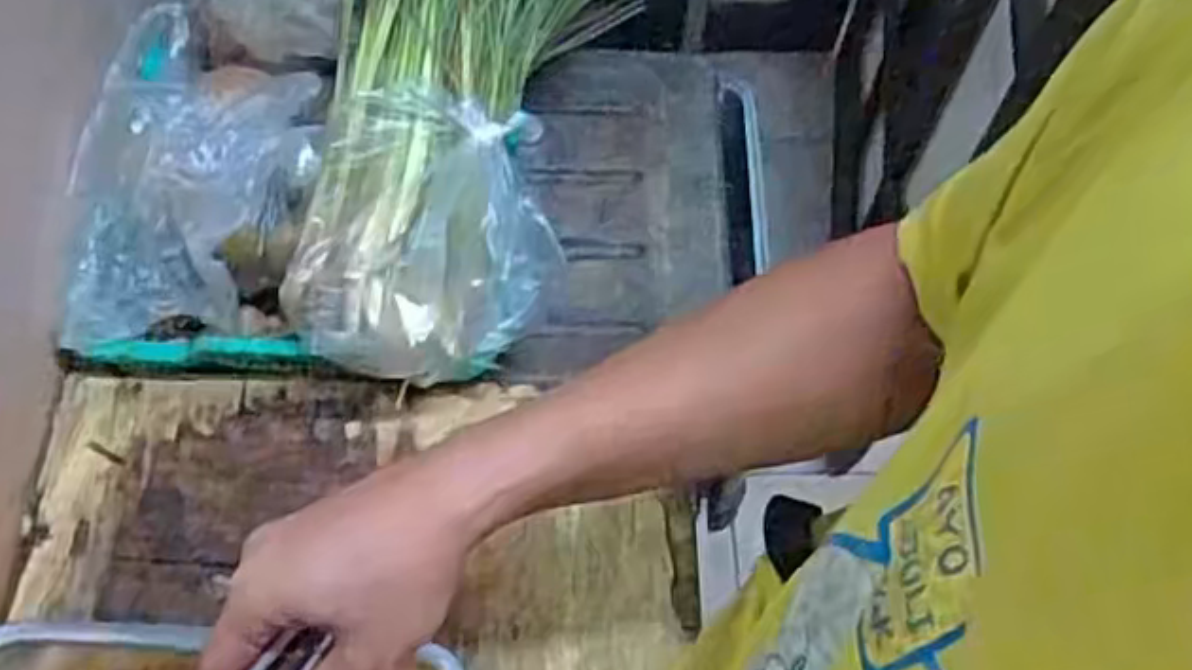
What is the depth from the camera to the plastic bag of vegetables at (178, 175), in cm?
84.4
